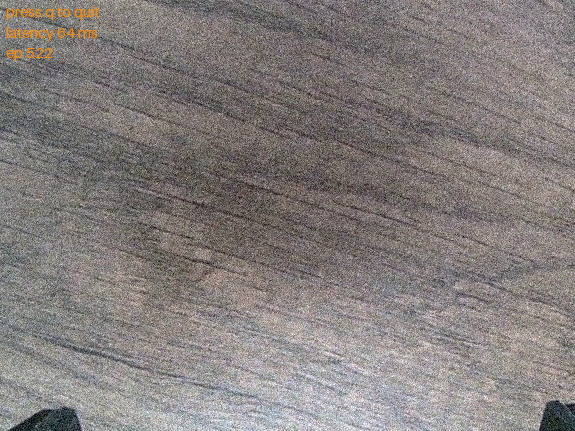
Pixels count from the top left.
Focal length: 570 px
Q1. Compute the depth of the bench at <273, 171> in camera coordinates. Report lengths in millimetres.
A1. Maybe 135mm.

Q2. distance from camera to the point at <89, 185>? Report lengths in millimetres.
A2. Roughly 131mm from the viewpoint.

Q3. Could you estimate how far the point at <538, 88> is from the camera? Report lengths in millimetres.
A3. 140mm.

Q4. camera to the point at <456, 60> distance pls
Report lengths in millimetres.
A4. It's roughly 137mm from the lens.

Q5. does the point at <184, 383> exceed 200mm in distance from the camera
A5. no

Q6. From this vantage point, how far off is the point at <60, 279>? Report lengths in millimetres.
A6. Estimated at 131mm.

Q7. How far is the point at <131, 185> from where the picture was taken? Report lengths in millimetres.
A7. Close to 132mm.

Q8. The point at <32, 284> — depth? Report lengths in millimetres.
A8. Roughly 131mm.

